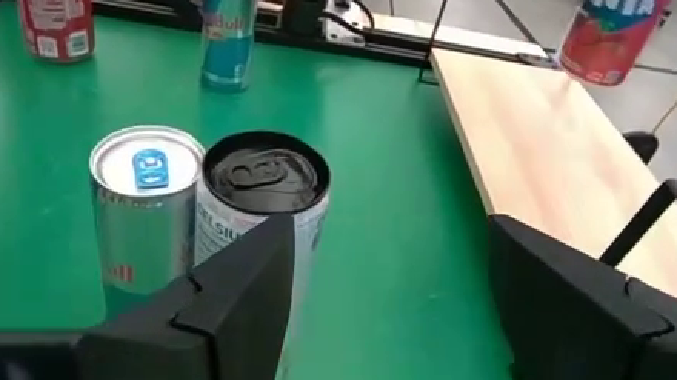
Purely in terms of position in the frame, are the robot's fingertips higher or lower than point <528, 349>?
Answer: Higher
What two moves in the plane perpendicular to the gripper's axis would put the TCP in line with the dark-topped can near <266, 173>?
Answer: Left 4.5cm, down 2.9cm
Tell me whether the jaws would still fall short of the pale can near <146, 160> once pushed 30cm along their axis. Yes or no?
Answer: No
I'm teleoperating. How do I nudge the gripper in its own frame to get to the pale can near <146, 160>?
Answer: Left 10.4cm, down 3.1cm, forward 12.0cm
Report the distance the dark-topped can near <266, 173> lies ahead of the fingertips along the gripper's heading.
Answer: 10.1cm
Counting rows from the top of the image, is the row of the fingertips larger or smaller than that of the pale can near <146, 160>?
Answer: Larger
